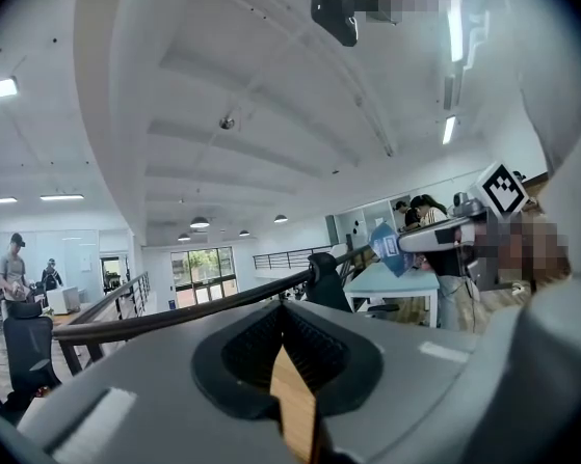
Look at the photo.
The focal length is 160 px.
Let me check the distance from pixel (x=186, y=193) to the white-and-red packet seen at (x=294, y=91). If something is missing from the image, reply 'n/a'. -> n/a
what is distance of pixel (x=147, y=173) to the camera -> It's 3.12 meters away.
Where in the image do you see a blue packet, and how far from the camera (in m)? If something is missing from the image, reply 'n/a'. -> (x=388, y=248), 0.20 meters
